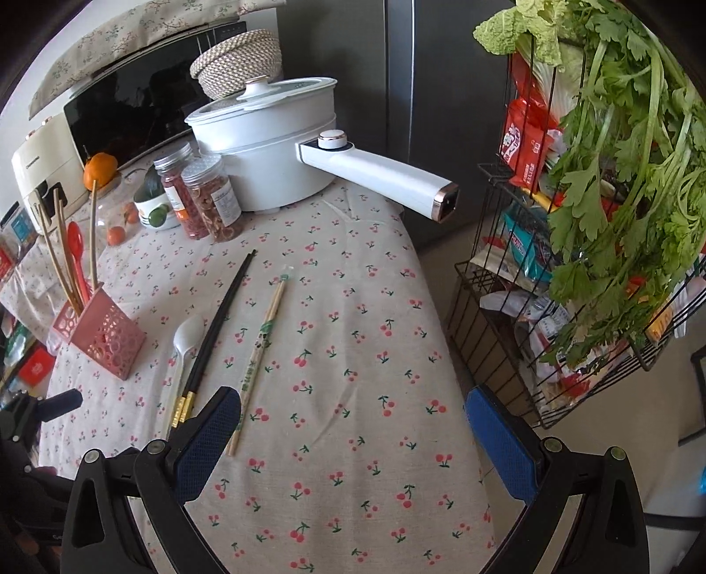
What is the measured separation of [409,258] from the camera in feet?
1.029

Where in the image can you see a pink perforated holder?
(104, 334)

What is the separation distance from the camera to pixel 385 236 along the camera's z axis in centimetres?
33.6

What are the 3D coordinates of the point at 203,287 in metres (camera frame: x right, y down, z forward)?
(-0.191, -0.030, 0.303)

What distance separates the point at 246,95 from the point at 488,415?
1.478 feet

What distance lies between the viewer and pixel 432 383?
0.218m

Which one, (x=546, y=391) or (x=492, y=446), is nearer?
(x=492, y=446)

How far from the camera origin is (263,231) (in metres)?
0.357

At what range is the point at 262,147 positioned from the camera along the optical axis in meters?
0.283

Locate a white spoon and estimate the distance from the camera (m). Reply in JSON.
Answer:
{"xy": [183, 349], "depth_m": 0.242}

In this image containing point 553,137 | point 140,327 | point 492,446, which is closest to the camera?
point 492,446

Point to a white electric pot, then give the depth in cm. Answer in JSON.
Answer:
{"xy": [269, 146], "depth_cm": 28.5}

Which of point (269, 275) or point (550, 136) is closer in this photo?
point (550, 136)

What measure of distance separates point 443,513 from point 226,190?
1.351 feet

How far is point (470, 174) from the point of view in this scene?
0.604 m

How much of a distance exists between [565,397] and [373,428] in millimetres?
246

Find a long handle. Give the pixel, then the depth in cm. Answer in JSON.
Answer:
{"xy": [388, 177], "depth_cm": 24.1}

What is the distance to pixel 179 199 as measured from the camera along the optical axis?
300 millimetres

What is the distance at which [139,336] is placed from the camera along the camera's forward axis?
0.251 meters

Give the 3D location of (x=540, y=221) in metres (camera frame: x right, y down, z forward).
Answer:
(0.185, -0.089, 0.215)

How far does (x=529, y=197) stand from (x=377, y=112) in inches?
15.24
